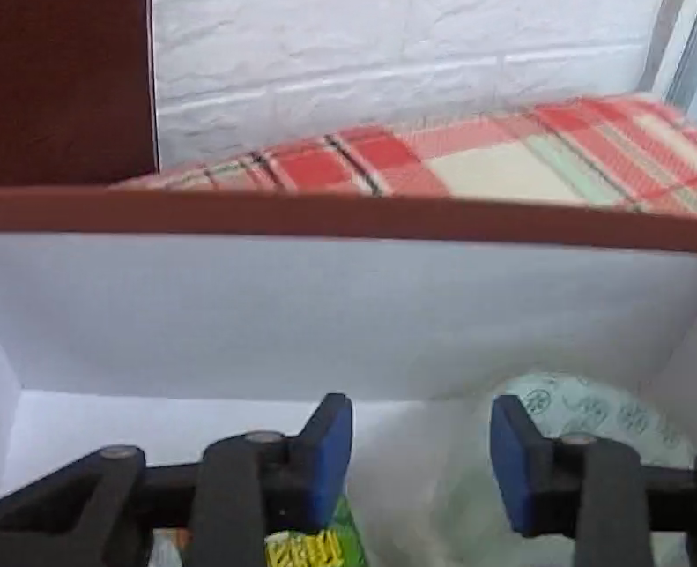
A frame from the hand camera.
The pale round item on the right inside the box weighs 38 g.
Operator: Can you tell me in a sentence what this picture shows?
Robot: A gripper with two dark jaws reaches into a white-walled box holding a pale green patterned round item and a green packet with yellow lettering, with a plaid cloth and a white brick-style wall behind.
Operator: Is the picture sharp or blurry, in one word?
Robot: Blurry
Operator: How far apart are the plaid tablecloth at pixel <524, 158> and pixel <315, 508> in real space, point to point? Answer in a sentence.
Robot: A straight line from the plaid tablecloth at pixel <524, 158> to pixel <315, 508> would be 34.2 centimeters long.
Operator: Depth reading at pixel <92, 276>? Answer in a sentence.
Robot: The camera's distance to pixel <92, 276> comes out to 19.5 centimeters.
Operator: Say how much deeper the plaid tablecloth at pixel <524, 158> sits than pixel <611, 248>. Answer in a sentence.
Robot: The plaid tablecloth at pixel <524, 158> is farther from the camera than pixel <611, 248> by 19.9 centimeters.
Operator: Tell me which of pixel <388, 384> and pixel <140, 108> is more distant from the lens. Answer in a sentence.
Robot: Between pixel <140, 108> and pixel <388, 384>, the one that lies farther from the camera is pixel <140, 108>.
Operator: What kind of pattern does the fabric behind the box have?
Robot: It has a plaid pattern of red, cream and pale green with dark stripes.
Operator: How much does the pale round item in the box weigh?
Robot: 38 g
